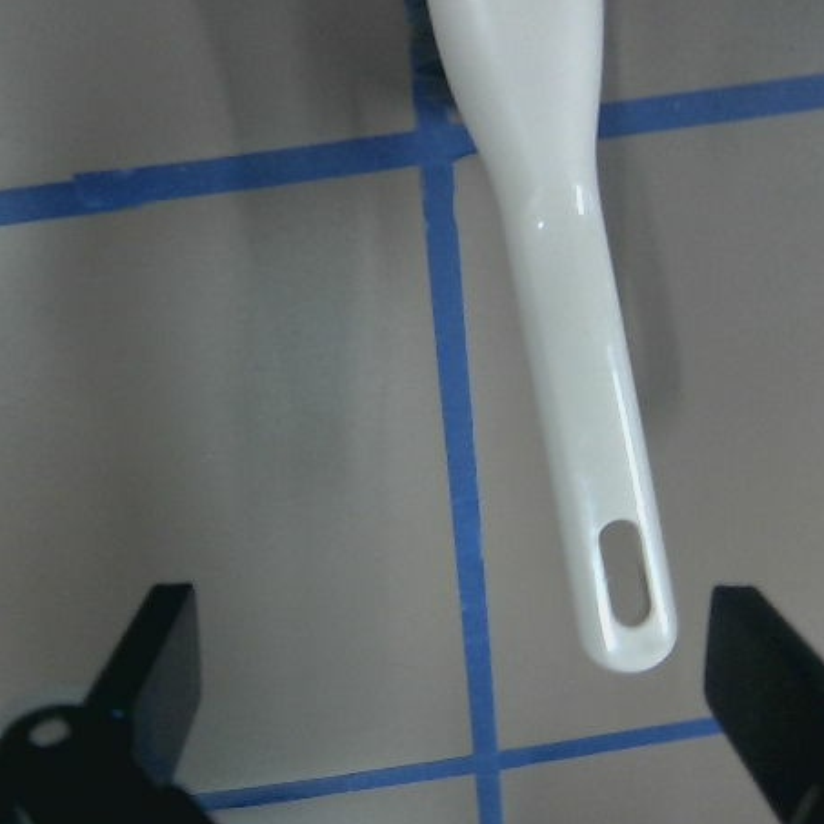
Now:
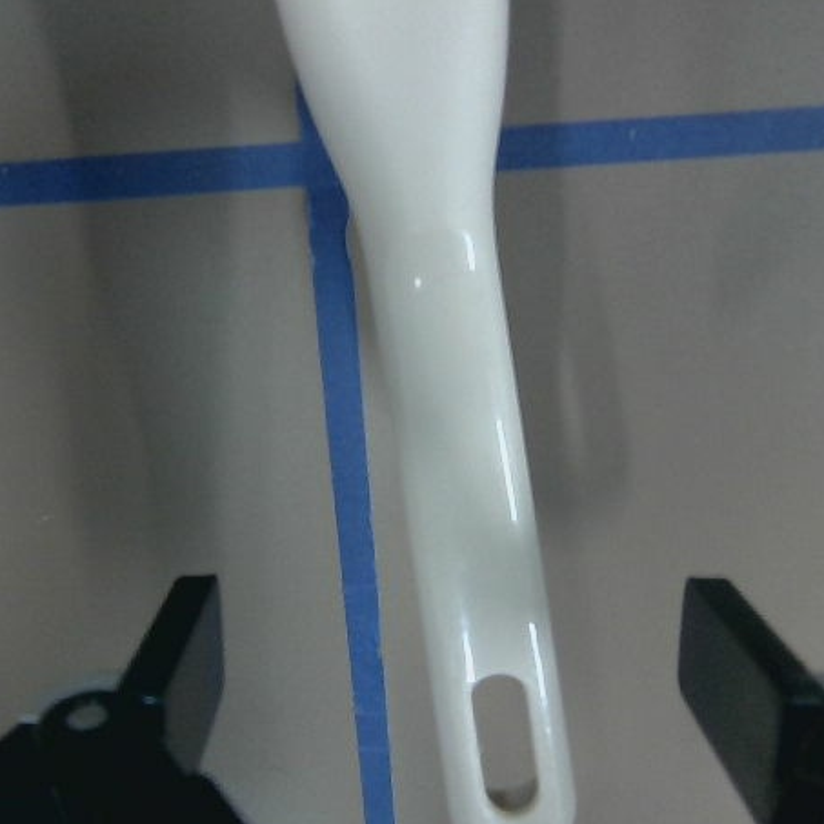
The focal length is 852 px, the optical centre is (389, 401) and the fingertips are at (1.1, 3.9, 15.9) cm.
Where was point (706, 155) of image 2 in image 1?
[735, 119]
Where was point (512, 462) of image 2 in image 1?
[617, 364]
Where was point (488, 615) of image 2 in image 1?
[605, 479]
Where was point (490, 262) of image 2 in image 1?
[593, 208]
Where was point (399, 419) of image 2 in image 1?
[528, 334]
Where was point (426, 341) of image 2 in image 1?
[550, 271]
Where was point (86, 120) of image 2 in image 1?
[246, 124]
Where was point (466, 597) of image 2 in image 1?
[589, 465]
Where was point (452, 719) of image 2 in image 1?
[582, 559]
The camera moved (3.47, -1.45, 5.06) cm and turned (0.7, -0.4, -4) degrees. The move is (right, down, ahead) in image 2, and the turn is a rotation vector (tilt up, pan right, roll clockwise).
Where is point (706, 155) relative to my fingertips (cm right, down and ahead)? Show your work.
In image 1: (735, 119)
Lens distortion: small
Corrected for the turn = (735, 119) rotated by (-0.7, 0.4, 4) degrees = (759, 155)
Disparity in x = 759 - 706 = 53 px
Pixels from centre = 759 - 389 = 370 px
Depth = (focal length * move right - pixels from centre * move ahead) / disparity = (852 * 3.47 - 370 * 5.06) / 53 = (2956.44 - 1872.2) / 53 = 1084.24 / 53 = 20.5 cm
Right of the camera = (x - centre x) * depth / focal length = (706 - 389) * 20.5 / 852 = 7.6 cm
Down from the camera = (y - centre y) * depth / focal length = (155 - 401) * 20.5 / 852 = -5.9 cm
From the fingertips = (right, down, depth) - fingertips = (7.6, -5.9, 20.5) - (1.1, 3.9, 15.9) = (6.5, -9.8, 4.6) cm
Would closing now pinch that exact spot? no
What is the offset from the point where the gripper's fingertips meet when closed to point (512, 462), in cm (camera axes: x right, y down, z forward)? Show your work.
In image 1: (617, 364)
Lens distortion: small
Corrected for the turn = (617, 364) rotated by (-0.7, 0.4, 4) degrees = (625, 391)
Disparity in x = 625 - 512 = 113 px
Pixels from centre = 625 - 389 = 236 px
Depth = (focal length * move right - pixels from centre * move ahead) / disparity = (852 * 3.47 - 236 * 5.06) / 113 = (2956.44 - 1194.16) / 113 = 1762.28 / 113 = 15.6 cm
Right of the camera = (x - centre x) * depth / focal length = (512 - 389) * 15.6 / 852 = 2.3 cm
Down from the camera = (y - centre y) * depth / focal length = (462 - 401) * 15.6 / 852 = 1.1 cm
From the fingertips = (right, down, depth) - fingertips = (2.3, 1.1, 15.6) - (1.1, 3.9, 15.9) = (1.2, -2.8, -0.3) cm
Would closing now pinch that exact spot? no
